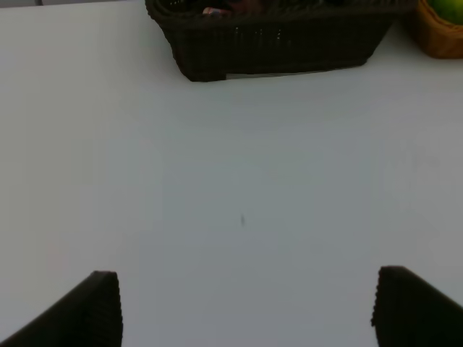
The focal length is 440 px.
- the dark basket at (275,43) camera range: 19.5 inches.
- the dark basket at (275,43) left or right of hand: Right.
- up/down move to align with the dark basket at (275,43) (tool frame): Up by 0.8 inches.
